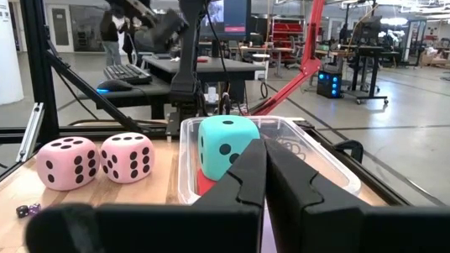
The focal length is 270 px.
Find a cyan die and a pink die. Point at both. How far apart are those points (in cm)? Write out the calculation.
Cyan die: at (227, 131), depth: about 38.3 cm
Pink die: at (68, 156), depth: about 48.7 cm
Offset in the image plane: about 29.4 cm
Depth offset = 48.7 - 38.3 = 10.4 cm
Distance = sqrt(offset in the image plane^2 + depth offset^2) = sqrt(29.4^2 + 10.4^2) = 31.2 cm
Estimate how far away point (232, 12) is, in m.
1.09
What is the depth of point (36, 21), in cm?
63.9
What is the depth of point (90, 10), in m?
5.13
